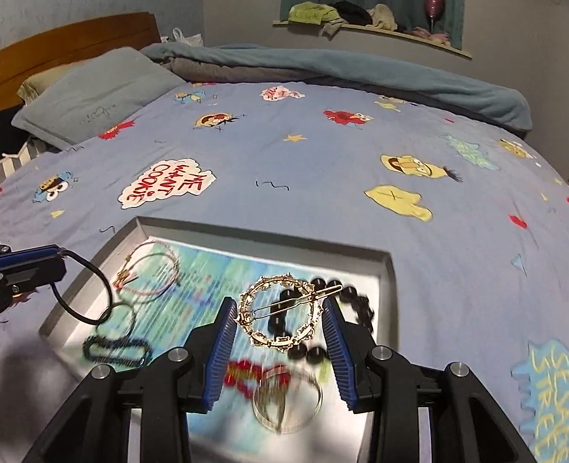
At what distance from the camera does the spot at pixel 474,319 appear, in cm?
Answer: 19.6 centimeters.
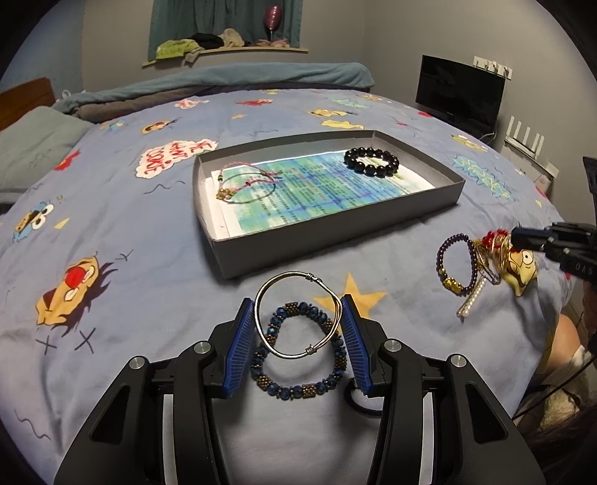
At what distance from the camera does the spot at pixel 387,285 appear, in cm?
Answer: 16.4 centimeters.
